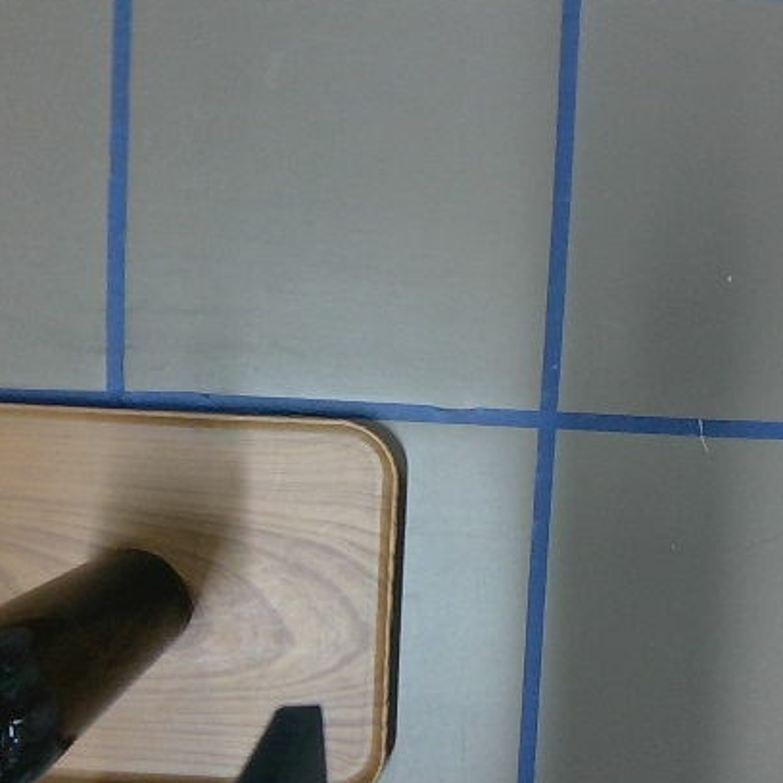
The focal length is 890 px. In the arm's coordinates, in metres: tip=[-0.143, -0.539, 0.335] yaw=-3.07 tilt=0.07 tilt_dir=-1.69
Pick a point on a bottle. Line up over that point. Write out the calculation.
Bottle: at (2, 689)
Where the gripper would land: (540, 479)
Offset right in the image ≈ -0.198 m
Offset up in the image ≈ -0.049 m
Image right, in the arm's axes = (cos(yaw), sin(yaw)) = (cos(-3.07), sin(-3.07)) = (-0.997, -0.072)
Image up, in the arm's axes = (-sin(yaw), cos(yaw)) = (0.072, -0.997)
Move = offset right × image right + offset up × image up = -0.198 × (-0.997, -0.072) + (-0.049) × (0.072, -0.997) = (0.194, 0.063) m
Goal = tip + move = (-0.143, -0.539) + (0.194, 0.063) = (0.051, -0.476) m
Length of the move = √(0.194² + 0.063²) = 0.204 m
Already lined up (within 0.02 m)? 0.204 ≥ 0.02, so no
